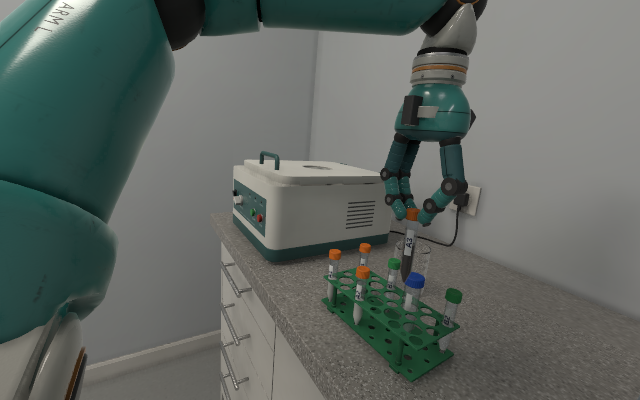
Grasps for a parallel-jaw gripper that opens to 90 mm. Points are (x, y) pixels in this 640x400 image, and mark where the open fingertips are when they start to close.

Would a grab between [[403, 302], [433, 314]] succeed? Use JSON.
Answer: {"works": false, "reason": "misses"}

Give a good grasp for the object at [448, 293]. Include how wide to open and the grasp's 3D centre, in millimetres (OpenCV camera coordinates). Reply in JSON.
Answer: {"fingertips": [[434, 306], [466, 317]], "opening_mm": 42, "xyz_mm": [183, 157, 404]}

